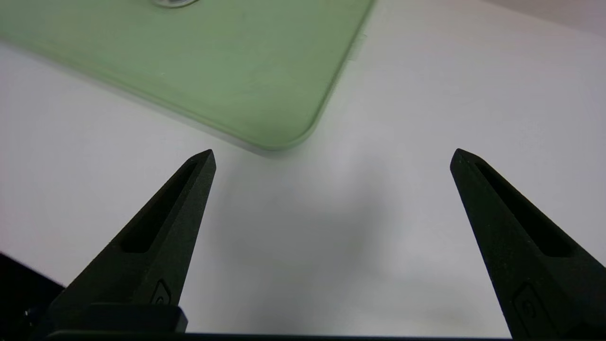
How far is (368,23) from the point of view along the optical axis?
0.28 m

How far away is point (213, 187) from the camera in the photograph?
0.23 metres

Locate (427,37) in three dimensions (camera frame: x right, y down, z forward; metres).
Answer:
(0.109, -0.120, 0.272)

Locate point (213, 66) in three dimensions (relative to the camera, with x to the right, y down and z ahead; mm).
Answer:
(-79, -91, 261)

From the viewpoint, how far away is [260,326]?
0.654ft

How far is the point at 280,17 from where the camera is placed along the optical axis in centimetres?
27.7

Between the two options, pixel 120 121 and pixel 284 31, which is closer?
pixel 120 121

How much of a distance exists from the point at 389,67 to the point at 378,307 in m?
0.19

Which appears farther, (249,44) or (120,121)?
(249,44)

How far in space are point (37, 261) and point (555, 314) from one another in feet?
0.93

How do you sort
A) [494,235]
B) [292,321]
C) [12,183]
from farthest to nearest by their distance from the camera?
1. [12,183]
2. [292,321]
3. [494,235]

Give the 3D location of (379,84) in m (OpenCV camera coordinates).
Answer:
(0.062, -0.074, 0.257)

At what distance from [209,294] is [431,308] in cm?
14.8

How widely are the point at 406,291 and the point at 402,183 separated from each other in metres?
0.08

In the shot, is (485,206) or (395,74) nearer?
(485,206)

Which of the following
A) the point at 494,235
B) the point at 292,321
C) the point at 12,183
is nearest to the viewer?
the point at 494,235

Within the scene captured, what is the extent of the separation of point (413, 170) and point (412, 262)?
0.221 ft

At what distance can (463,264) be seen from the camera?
21.1 cm

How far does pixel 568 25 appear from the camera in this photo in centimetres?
27.7

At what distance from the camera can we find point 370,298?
204 mm

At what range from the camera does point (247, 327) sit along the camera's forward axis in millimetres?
199

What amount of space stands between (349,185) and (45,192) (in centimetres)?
22.8

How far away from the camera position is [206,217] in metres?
0.22
